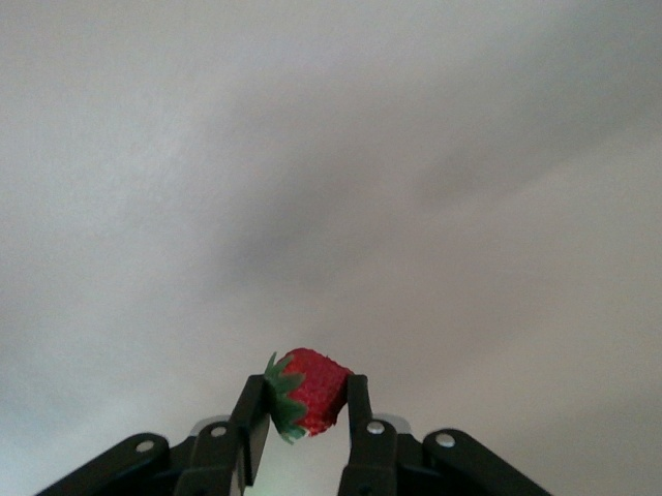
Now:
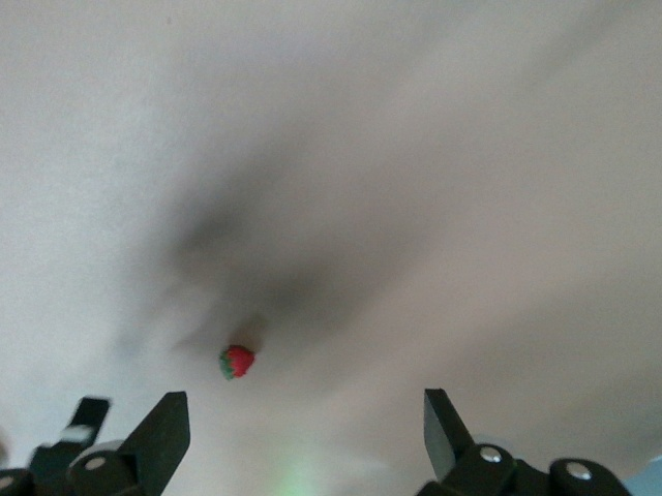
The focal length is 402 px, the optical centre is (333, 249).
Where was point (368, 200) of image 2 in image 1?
[353, 185]
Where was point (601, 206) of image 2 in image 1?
[644, 237]
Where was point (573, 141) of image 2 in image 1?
[618, 144]
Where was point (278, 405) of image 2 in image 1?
hidden
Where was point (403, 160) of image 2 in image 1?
[401, 139]
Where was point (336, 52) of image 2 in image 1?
out of view
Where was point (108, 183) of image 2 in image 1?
[49, 116]
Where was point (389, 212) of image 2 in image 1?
[377, 204]
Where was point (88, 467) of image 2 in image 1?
on the gripper
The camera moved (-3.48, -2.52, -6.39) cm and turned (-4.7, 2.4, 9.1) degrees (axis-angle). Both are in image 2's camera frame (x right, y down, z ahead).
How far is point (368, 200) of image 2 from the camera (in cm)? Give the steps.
Same point in image 1: (353, 185)
Lens distortion: small
With the camera's turn undone = (353, 185) rotated by (4.7, -2.4, -9.1) degrees = (323, 150)
Shift in y = 150 - 200 = -50 px
Pixels from centre = 150 - 249 = -99 px
Depth = (focal length * move down - pixels from centre * move ahead) / shift = (402 * (-2.52) - (-99) * (-6.39)) / (-50) = (-1013.04 - 632.61) / (-50) = -1645.65 / (-50) = 32.9 cm
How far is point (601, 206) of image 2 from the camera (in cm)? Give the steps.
Same point in image 1: (644, 237)
Lens distortion: small
With the camera's turn undone = (644, 237) rotated by (4.7, -2.4, -9.1) degrees = (613, 158)
Shift in y = 158 - 206 = -48 px
Pixels from centre = 158 - 249 = -91 px
Depth = (focal length * move down - pixels from centre * move ahead) / shift = (402 * (-2.52) - (-91) * (-6.39)) / (-48) = (-1013.04 - 581.49) / (-48) = -1594.53 / (-48) = 33.2 cm
